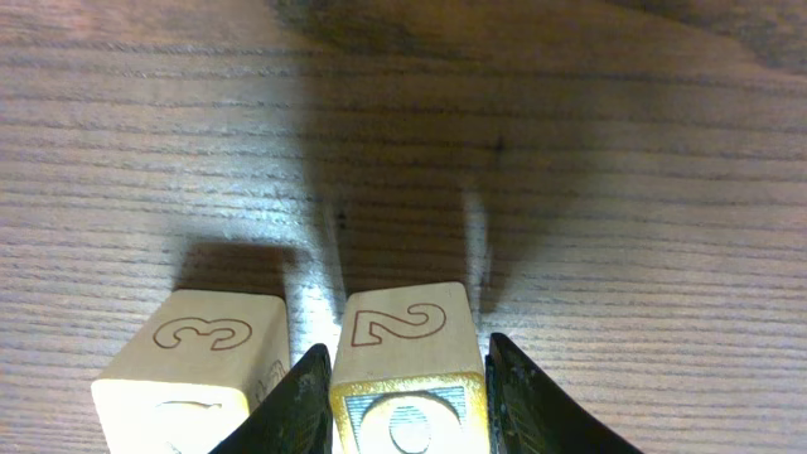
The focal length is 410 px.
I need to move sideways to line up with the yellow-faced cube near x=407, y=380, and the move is 0.2 cm right.
